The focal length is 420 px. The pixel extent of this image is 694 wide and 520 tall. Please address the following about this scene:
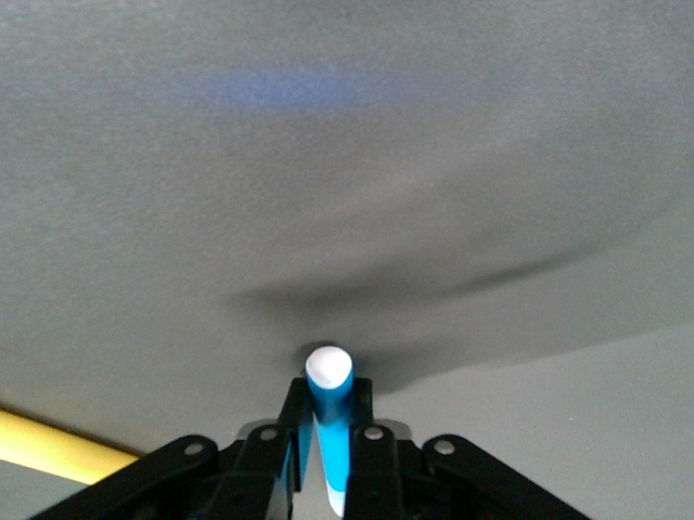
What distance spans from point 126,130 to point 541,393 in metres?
0.171

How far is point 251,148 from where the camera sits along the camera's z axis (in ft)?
0.311

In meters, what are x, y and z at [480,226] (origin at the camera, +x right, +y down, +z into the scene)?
(0.035, -0.009, 0.112)

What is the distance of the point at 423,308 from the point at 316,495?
16.0 cm

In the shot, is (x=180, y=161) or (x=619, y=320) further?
(x=619, y=320)

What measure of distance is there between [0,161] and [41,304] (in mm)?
49

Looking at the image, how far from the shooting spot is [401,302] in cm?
13.1

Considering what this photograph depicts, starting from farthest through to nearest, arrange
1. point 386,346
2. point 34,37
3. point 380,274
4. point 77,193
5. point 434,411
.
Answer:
1. point 434,411
2. point 386,346
3. point 380,274
4. point 77,193
5. point 34,37

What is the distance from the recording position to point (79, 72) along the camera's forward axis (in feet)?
0.270

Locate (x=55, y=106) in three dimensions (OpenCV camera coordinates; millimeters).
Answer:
(-61, -32, 87)

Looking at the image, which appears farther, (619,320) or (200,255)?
(619,320)

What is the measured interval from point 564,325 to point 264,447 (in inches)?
4.11

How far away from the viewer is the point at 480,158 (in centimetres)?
9.9

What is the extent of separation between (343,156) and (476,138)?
0.101 feet

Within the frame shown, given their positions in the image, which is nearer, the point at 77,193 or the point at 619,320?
the point at 77,193

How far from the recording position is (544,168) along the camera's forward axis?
3.98 inches

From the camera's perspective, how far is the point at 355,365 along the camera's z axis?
15.2 centimetres

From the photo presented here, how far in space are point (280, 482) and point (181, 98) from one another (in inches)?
3.54

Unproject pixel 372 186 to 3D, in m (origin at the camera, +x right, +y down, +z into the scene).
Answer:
(0.006, -0.018, 0.103)

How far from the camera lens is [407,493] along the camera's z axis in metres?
0.105

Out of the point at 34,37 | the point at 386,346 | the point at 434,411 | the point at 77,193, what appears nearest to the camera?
the point at 34,37

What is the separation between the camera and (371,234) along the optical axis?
112mm

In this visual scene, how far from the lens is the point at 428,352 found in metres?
0.149
